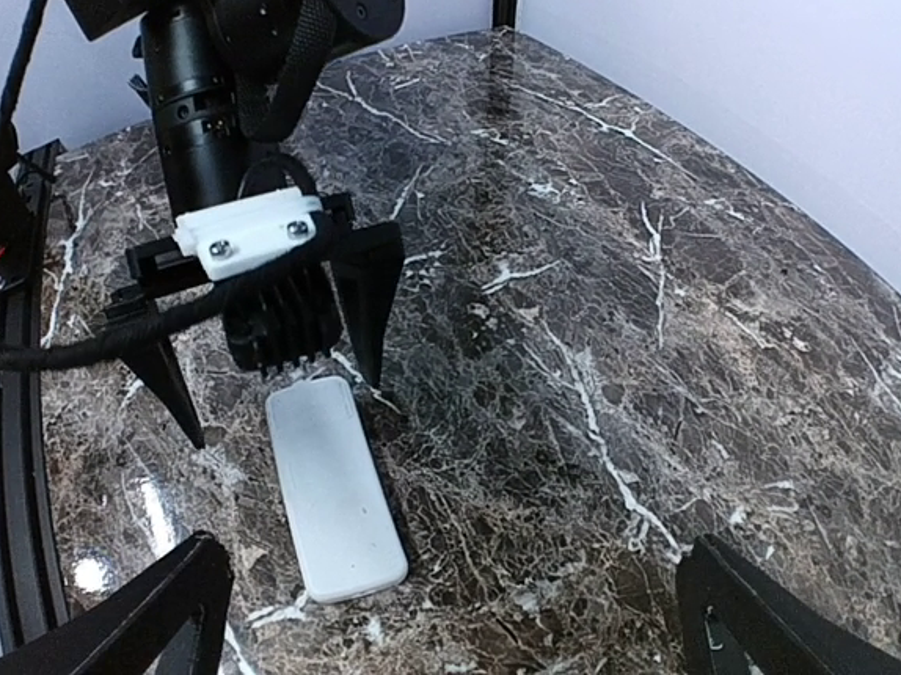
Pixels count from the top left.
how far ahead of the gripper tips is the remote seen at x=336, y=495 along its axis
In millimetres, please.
137 millimetres
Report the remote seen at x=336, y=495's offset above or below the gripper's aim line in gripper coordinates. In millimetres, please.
124 millimetres down
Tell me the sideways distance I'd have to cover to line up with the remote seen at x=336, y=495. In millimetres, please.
64 millimetres to the left
